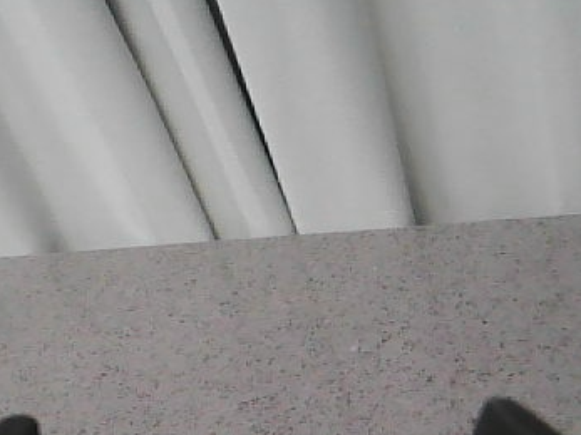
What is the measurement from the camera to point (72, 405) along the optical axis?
56.1 centimetres

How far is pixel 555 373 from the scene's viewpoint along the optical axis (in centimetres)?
46.2

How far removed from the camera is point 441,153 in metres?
0.605

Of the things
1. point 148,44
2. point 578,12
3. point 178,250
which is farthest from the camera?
point 178,250

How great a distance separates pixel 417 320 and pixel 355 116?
153 mm

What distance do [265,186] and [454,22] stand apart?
0.193m

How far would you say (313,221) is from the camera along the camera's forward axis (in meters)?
0.653

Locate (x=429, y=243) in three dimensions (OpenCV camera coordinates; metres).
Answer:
(0.101, 0.019, 0.603)

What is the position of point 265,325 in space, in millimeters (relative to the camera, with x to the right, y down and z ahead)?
(-18, 76, 576)

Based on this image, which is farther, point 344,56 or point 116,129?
point 116,129

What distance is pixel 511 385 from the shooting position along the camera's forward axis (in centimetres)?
46.3

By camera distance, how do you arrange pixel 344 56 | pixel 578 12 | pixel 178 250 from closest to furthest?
pixel 578 12 → pixel 344 56 → pixel 178 250

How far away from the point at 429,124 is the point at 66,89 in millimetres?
284

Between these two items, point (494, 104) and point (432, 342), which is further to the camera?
point (494, 104)

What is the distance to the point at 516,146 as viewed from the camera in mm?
581

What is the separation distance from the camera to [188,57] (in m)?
0.593

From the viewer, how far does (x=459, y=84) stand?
57.2 centimetres

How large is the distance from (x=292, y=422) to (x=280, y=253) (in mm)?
189

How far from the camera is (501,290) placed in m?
0.536

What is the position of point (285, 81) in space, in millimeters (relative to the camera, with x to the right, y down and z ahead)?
(-4, -96, 583)

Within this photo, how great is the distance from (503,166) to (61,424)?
0.357 metres

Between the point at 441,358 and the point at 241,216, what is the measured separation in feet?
0.793
